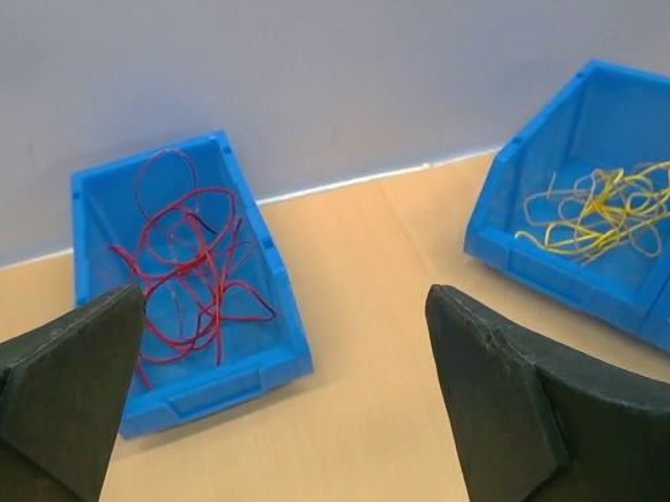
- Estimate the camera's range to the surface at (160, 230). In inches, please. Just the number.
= 20.9
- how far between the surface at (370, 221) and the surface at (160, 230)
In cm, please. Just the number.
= 22.2
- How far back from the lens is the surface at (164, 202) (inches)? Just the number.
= 20.4
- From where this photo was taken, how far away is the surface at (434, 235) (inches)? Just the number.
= 21.3
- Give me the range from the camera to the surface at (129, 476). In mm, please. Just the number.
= 388
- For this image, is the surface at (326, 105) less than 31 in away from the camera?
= yes
